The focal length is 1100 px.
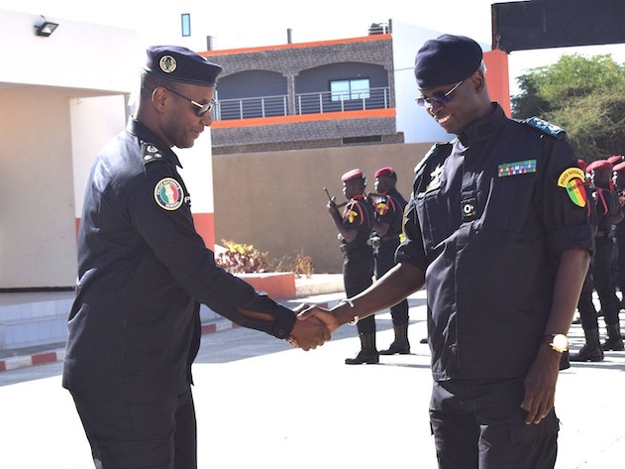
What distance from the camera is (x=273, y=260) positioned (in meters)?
27.7

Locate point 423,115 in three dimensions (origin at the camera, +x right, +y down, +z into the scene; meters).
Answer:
(4.88, -5.23, 48.13)

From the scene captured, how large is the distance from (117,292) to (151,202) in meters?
0.34

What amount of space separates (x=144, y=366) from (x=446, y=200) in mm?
1211

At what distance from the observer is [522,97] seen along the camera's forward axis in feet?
187

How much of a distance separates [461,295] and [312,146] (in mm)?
43427

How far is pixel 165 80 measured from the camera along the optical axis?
4137mm

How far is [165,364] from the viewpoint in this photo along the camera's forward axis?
3.92 m

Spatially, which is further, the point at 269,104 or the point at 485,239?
the point at 269,104

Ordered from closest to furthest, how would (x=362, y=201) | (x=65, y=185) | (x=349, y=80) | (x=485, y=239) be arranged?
(x=485, y=239) < (x=362, y=201) < (x=65, y=185) < (x=349, y=80)

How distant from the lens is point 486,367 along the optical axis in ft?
11.9

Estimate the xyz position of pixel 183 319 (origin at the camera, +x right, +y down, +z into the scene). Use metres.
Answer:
(-0.47, 0.31, 4.00)

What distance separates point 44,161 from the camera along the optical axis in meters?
18.8

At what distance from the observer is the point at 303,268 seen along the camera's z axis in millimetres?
26166

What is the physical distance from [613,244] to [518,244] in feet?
29.1

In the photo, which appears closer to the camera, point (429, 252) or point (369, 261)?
point (429, 252)

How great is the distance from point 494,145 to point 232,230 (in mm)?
24806

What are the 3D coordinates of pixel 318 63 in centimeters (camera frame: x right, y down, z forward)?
(26, -752, 4838)

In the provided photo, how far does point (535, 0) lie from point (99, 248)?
7.82 meters

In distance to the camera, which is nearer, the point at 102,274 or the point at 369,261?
the point at 102,274

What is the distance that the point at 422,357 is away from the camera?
1194cm

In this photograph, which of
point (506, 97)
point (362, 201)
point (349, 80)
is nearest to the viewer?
point (362, 201)

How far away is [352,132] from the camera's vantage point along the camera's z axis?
46.3 meters
